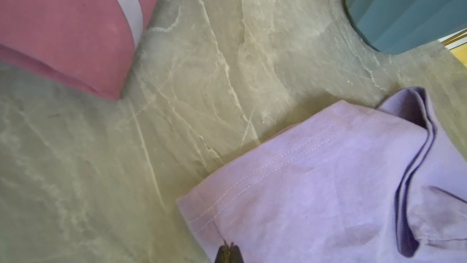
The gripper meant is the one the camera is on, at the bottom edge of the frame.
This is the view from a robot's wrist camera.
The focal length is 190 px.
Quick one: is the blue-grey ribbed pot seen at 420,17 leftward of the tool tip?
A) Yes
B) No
B
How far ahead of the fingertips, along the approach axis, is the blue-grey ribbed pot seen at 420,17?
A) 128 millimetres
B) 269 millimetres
A
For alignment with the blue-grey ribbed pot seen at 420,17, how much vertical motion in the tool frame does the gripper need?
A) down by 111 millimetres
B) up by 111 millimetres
B
